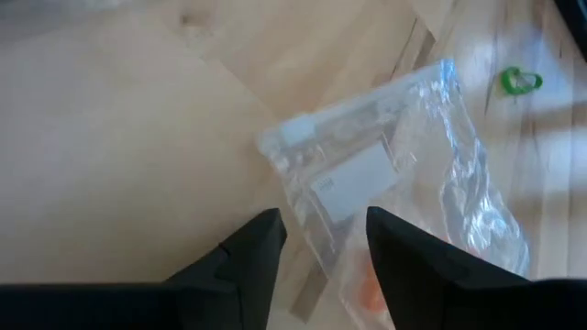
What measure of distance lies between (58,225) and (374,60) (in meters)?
0.142

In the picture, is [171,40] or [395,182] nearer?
[171,40]

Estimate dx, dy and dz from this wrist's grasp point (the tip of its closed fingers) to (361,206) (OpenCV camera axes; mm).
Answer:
(18, -3, 17)

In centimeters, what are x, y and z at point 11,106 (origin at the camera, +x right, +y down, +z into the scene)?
(-6.7, -1.4, 6.9)

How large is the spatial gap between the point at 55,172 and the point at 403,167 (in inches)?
5.30

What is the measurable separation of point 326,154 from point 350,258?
4.2cm

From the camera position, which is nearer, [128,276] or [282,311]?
[128,276]

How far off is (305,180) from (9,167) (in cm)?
8.3

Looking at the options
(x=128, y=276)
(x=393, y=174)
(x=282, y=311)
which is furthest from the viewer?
(x=393, y=174)

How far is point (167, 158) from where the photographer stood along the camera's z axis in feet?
0.283

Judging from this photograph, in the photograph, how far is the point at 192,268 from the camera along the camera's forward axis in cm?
6.3

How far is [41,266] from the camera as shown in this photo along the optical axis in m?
0.066

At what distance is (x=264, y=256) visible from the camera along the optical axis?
7.9 cm

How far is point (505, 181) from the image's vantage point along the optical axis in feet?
0.678

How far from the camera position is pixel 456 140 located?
0.181 meters

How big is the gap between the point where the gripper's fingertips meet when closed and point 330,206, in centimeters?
0.9

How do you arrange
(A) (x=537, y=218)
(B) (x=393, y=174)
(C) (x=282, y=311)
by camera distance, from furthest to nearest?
(A) (x=537, y=218)
(B) (x=393, y=174)
(C) (x=282, y=311)

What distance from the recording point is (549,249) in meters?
0.223

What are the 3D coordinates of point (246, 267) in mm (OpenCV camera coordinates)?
(-11, 22, 64)

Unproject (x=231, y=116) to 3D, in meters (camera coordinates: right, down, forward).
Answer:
(-0.022, -0.017, 0.100)

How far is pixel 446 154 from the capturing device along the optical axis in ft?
0.564

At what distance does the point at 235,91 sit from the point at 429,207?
114 mm

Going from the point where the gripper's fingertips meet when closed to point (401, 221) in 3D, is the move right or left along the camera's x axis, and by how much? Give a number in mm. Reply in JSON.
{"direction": "right", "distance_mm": 20}

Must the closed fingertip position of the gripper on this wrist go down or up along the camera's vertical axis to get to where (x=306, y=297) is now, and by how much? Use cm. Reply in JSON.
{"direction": "down", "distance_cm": 2.6}

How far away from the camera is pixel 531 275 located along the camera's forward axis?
19.9 centimetres

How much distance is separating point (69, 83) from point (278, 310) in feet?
0.290
